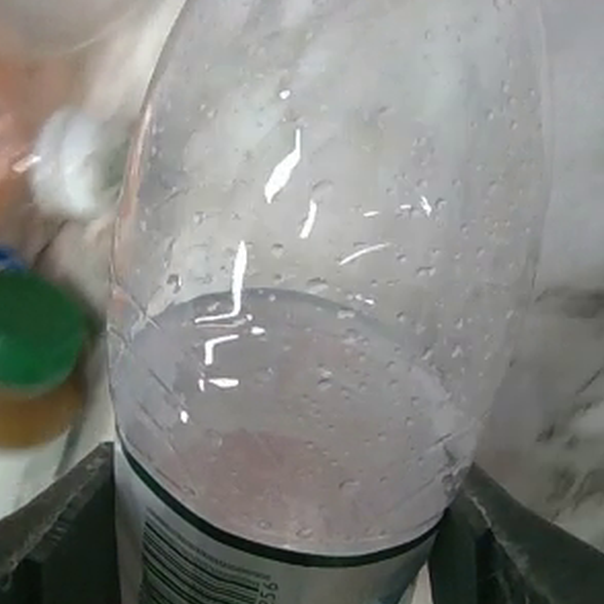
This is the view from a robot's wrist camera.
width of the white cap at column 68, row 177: 2.2 cm
